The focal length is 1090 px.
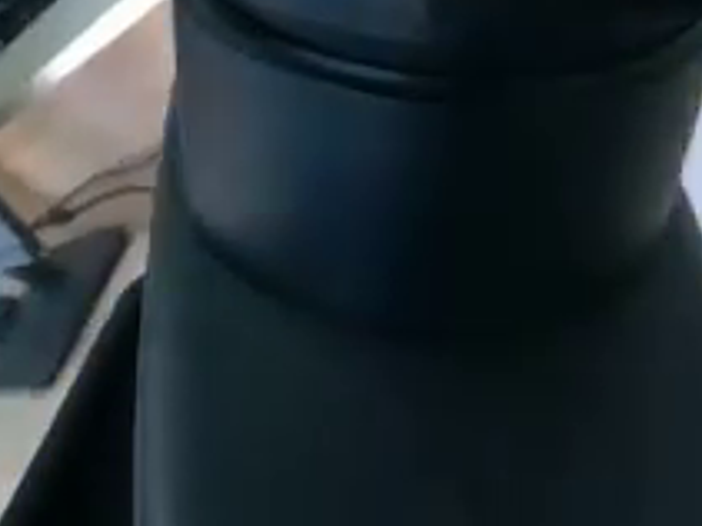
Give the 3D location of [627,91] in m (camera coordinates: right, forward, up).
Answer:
(0.016, 0.067, 0.010)

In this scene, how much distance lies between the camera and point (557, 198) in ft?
0.227

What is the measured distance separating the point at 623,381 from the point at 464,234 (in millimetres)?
15

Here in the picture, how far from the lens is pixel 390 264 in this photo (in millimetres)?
71

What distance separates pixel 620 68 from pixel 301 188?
21 mm

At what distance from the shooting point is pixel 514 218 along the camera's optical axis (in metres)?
0.070

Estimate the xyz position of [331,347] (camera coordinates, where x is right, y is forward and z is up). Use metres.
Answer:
(-0.002, 0.074, -0.006)

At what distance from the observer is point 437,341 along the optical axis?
7.4 cm

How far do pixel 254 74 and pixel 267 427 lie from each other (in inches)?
0.87

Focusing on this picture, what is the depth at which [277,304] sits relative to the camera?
0.249ft

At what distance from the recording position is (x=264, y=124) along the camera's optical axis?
0.069 meters

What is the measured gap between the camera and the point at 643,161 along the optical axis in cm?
7.1

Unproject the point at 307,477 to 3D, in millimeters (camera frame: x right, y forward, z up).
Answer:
(-3, 67, -13)

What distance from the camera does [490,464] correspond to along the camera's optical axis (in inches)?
2.69

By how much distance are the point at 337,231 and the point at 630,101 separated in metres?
0.020

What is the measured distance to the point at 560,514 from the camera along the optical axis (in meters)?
0.066
